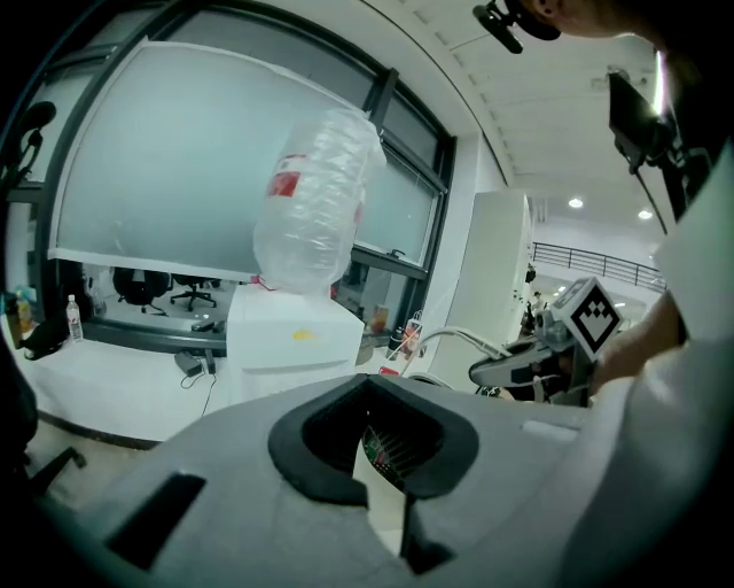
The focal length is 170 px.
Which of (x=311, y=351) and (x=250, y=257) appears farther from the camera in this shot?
(x=250, y=257)

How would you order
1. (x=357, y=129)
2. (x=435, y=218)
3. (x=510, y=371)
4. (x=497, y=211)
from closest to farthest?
1. (x=510, y=371)
2. (x=357, y=129)
3. (x=497, y=211)
4. (x=435, y=218)

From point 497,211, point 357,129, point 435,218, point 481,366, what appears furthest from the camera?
point 435,218

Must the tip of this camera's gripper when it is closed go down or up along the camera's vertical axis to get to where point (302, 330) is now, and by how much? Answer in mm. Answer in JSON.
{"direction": "down", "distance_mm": 26}

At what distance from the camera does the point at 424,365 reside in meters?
1.374

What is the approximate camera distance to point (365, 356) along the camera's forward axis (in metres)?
1.066

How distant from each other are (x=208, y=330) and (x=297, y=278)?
0.937 m

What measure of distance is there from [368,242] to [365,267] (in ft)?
0.964

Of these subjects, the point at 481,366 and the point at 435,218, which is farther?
the point at 435,218

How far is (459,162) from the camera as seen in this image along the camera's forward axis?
1.356 meters

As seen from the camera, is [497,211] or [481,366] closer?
[481,366]

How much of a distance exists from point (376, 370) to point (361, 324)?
0.752 meters

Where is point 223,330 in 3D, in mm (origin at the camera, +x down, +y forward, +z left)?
(246, 868, 879)

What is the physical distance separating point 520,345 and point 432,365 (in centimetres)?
139.8

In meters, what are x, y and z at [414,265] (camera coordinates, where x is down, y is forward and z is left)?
(-0.204, 1.409, -0.401)

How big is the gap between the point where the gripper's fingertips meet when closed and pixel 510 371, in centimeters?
16.4

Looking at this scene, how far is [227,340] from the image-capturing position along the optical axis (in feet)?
0.823

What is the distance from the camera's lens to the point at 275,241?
0.327 metres

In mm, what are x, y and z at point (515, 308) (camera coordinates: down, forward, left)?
(156, 1212, -1277)

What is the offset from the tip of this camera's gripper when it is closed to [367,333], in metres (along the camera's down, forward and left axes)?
(0.347, 1.452, -0.001)

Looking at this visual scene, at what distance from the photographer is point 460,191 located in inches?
52.94

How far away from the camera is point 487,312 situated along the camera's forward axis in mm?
1099

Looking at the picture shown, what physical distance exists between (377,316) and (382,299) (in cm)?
17.5

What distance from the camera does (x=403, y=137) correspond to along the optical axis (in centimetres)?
117.1

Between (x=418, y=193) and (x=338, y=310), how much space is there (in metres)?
1.342

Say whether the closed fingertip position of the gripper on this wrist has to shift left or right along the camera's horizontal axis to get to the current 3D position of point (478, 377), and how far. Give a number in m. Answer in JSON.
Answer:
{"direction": "right", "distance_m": 0.130}

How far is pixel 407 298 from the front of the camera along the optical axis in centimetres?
164.6
